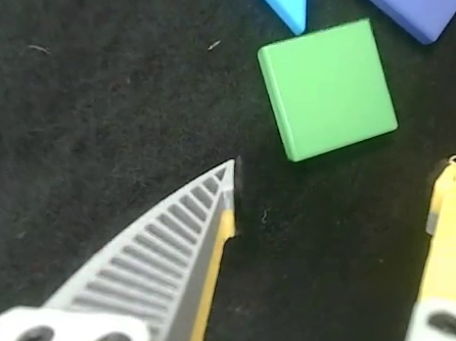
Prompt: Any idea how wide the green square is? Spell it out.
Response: four centimetres

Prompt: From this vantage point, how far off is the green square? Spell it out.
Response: fourteen centimetres

